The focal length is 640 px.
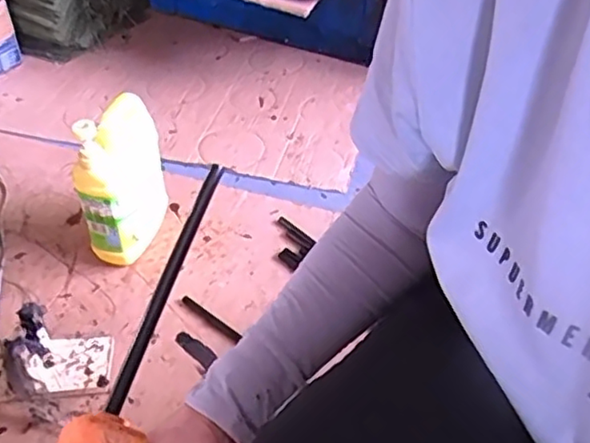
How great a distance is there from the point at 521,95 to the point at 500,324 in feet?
0.386

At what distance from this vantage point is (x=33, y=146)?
114.2cm

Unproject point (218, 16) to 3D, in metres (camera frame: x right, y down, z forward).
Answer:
(-0.171, -0.461, 1.438)

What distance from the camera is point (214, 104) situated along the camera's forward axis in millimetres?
1254

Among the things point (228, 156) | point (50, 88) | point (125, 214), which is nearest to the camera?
point (125, 214)

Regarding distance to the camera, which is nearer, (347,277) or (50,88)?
(347,277)

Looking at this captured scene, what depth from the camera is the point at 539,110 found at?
28.6 cm

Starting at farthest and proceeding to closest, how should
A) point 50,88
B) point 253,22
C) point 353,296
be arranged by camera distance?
1. point 253,22
2. point 50,88
3. point 353,296

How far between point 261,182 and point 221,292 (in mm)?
244

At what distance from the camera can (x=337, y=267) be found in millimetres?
489

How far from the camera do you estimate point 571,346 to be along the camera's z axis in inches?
11.50

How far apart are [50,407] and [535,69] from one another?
0.673m

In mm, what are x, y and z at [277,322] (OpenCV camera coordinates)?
(-13, 75, 477)

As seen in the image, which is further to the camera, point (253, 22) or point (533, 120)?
point (253, 22)

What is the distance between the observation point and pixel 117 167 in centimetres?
85.4

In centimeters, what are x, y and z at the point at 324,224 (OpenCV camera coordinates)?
(4.8, 0.5, 103.1)

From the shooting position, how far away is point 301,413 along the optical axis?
34.7cm

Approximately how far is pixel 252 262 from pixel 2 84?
701mm

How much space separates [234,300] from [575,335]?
2.164 ft

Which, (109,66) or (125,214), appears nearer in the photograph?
(125,214)

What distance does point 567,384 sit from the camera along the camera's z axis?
296 millimetres

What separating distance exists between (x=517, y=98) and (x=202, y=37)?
1.253 metres

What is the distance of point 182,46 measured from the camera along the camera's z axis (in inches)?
55.95
